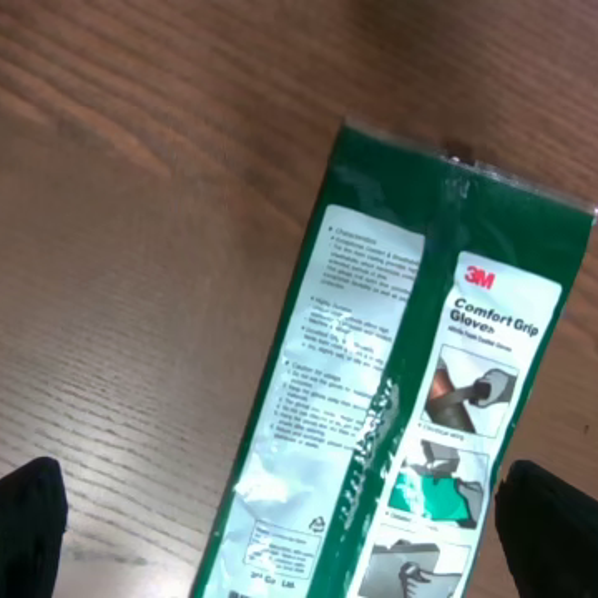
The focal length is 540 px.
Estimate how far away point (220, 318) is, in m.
0.268
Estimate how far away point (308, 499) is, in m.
0.265
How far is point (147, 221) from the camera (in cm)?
26.2
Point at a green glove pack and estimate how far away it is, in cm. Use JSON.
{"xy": [442, 251], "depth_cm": 26.4}
